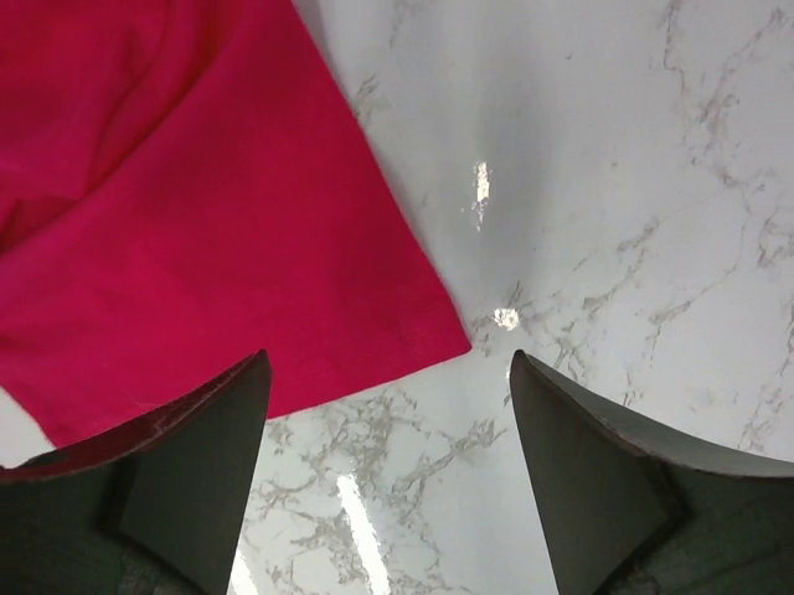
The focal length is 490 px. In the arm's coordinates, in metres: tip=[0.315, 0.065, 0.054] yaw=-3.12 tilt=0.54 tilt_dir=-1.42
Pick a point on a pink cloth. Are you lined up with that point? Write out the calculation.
Pink cloth: at (200, 216)
Spot straight below the gripper: (397, 317)
Error right in the image ≈ -0.072 m
Error up in the image ≈ 0.040 m
Image right, in the arm's axes = (cos(yaw), sin(yaw)) = (cos(-3.12), sin(-3.12)) = (-1.000, -0.022)
Image up, in the arm's axes = (-sin(yaw), cos(yaw)) = (0.022, -1.000)
Move = error right × image right + error up × image up = -0.072 × (-1.000, -0.022) + 0.040 × (0.022, -1.000) = (0.073, -0.038) m
Goal = tip + move = (0.315, 0.065) + (0.073, -0.038) = (0.388, 0.027) m
Distance to move = √(0.073² + (-0.038)²) = 0.082 m
Lined up (within 0.02 m)? 0.082 ≥ 0.02, so no
